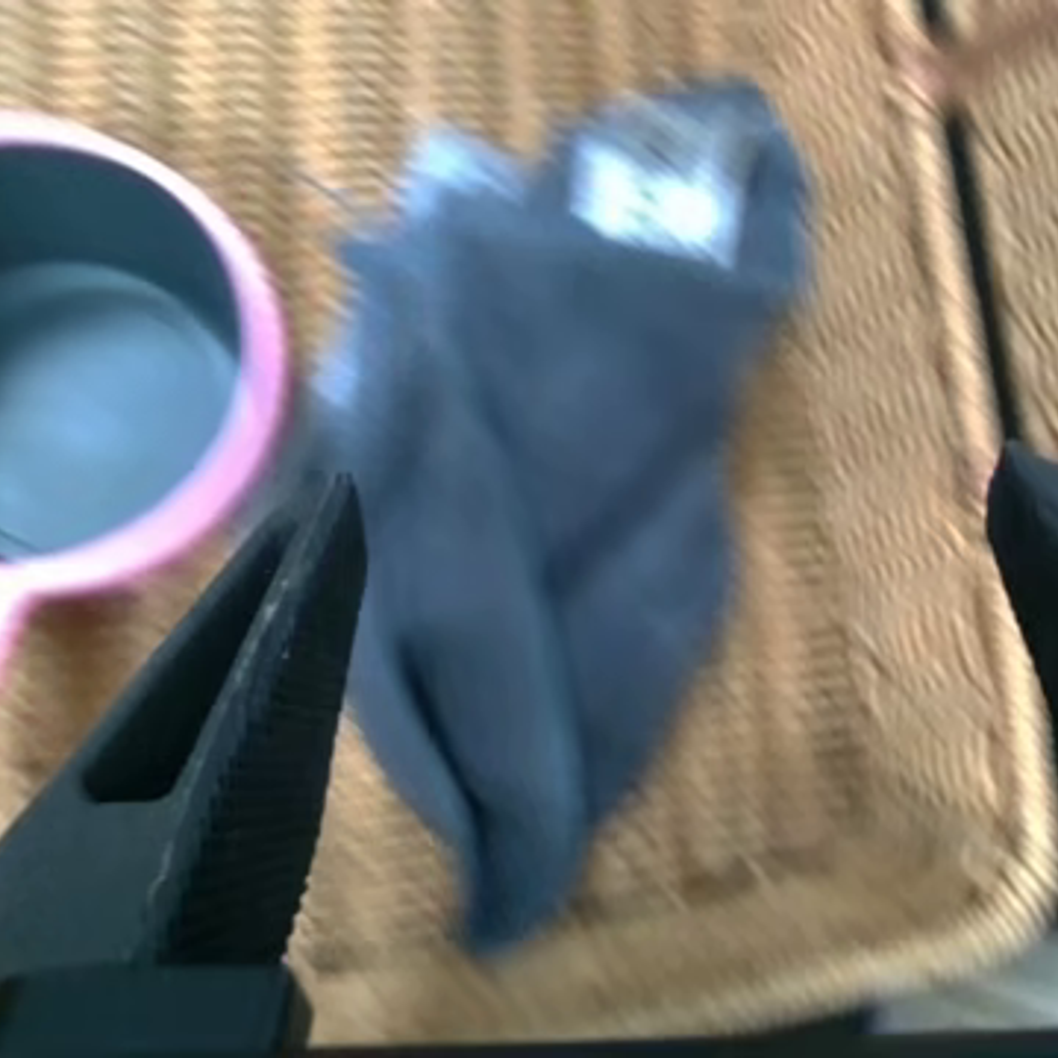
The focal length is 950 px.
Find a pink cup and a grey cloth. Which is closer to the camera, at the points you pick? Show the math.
Pink cup: pixel (1, 336), depth ≈ 21.9 cm
Grey cloth: pixel (556, 504), depth ≈ 18.1 cm
Comparison: 18.1 < 21.9
Closer to the camera: grey cloth
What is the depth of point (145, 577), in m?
0.222
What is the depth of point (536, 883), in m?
0.211
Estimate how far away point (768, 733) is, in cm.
26.0
